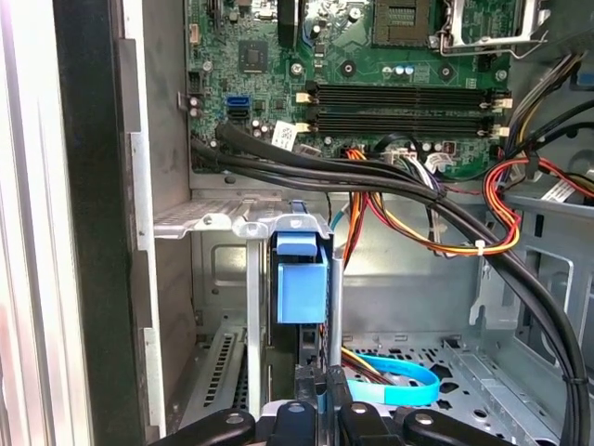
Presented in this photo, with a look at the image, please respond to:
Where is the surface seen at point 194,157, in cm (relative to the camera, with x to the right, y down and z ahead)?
(-7.7, -5.2, 27.4)

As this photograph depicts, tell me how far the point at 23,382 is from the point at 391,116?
0.268 m

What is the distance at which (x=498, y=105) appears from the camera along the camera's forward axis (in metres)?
0.271

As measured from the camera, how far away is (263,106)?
27.7cm

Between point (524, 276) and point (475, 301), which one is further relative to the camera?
point (475, 301)

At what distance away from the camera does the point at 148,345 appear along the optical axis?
149 millimetres

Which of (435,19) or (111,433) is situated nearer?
(111,433)

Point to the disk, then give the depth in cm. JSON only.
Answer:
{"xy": [302, 280], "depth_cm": 15.8}

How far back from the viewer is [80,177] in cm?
13.0

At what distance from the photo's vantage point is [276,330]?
0.544ft

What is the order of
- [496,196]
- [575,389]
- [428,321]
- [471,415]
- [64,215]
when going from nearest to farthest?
[64,215] < [575,389] < [471,415] < [496,196] < [428,321]

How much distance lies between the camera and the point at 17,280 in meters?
0.135

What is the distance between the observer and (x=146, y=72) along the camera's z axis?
0.202m

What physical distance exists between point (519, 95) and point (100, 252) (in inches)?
12.59

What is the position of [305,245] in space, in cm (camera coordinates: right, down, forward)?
(0.4, 0.8, 15.0)

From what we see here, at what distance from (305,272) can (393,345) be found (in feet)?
0.694

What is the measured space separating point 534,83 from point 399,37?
4.66 inches

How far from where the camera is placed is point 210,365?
263 millimetres
